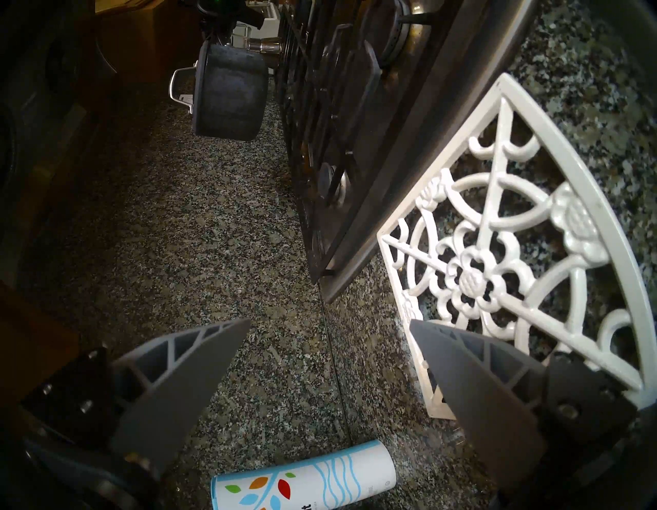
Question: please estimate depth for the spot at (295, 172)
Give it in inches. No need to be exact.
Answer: approximately 22 inches

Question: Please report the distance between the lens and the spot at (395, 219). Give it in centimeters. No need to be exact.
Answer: approximately 22 centimeters

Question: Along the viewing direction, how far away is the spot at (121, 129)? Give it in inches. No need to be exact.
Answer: approximately 24 inches

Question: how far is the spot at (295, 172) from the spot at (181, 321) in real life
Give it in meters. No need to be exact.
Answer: approximately 0.39 meters

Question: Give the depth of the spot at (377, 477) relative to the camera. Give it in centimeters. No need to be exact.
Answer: approximately 26 centimeters

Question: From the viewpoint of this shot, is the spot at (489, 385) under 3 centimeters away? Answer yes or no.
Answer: no

